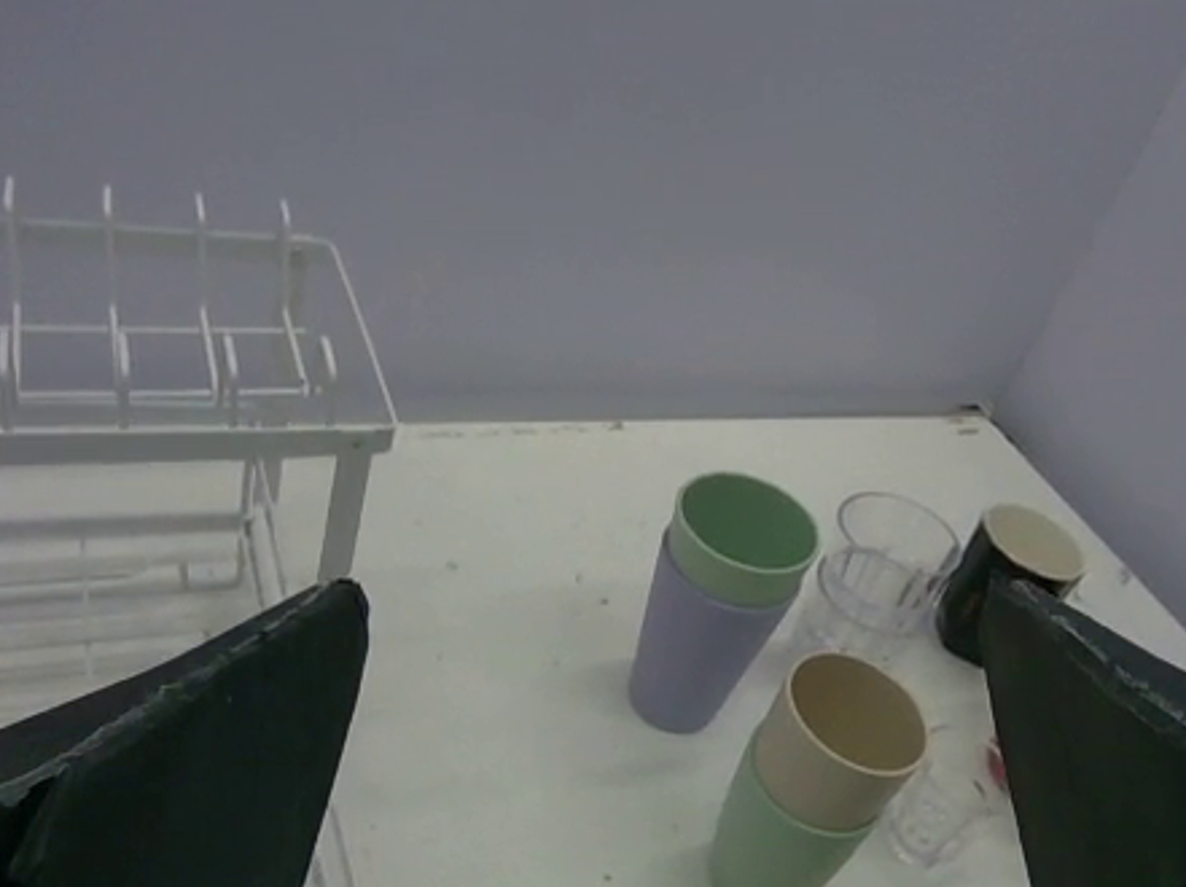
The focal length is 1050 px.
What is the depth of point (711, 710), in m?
0.66
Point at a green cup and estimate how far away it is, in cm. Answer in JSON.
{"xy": [719, 520], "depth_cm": 64.0}
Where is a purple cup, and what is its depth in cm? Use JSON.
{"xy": [700, 641], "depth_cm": 60.4}
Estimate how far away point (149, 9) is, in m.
0.61
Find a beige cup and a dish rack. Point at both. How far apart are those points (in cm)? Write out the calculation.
Beige cup: at (821, 762), depth ≈ 49.2 cm
Dish rack: at (33, 544), depth ≈ 62.1 cm
Offset in the image plane ≈ 46.8 cm
Depth offset = 62.1 - 49.2 = 12.9 cm
Distance = sqrt(offset in the image plane^2 + depth offset^2) = sqrt(46.8^2 + 12.9^2) = 48.5 cm
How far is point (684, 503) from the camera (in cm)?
61.0
